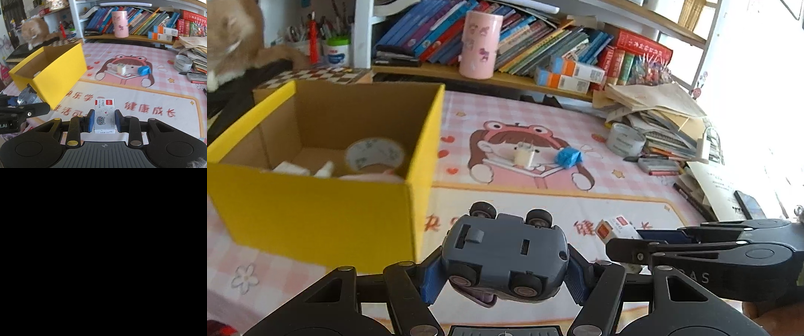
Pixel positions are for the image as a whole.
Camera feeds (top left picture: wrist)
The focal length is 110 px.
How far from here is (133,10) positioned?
1.681ft

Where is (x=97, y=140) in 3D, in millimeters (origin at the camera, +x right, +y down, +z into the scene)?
(-13, 122, 208)

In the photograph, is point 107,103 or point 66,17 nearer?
point 107,103

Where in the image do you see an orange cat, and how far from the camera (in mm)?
(34, 32), 683 mm

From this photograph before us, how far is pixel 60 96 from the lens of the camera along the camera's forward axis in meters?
0.307

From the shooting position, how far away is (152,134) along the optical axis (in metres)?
0.066

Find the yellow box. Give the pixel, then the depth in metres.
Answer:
[57,75], 0.284 metres

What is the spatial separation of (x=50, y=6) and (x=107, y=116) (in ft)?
2.695

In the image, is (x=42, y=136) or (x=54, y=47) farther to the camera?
(x=54, y=47)

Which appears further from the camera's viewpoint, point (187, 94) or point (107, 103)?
point (187, 94)

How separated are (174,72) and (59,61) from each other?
40.2 centimetres

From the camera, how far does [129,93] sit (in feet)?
0.983

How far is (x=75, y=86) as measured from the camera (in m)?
0.355

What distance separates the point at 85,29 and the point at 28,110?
72.5 cm

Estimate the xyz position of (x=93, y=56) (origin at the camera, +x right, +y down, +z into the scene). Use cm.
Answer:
(-4.9, -13.2, 51.1)

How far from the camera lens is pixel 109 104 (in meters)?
0.140

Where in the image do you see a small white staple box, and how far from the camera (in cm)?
(105, 115), 12.9 cm

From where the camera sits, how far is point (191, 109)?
218 mm

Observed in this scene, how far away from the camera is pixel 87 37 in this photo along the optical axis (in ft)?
2.289

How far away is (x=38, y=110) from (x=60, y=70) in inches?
7.26
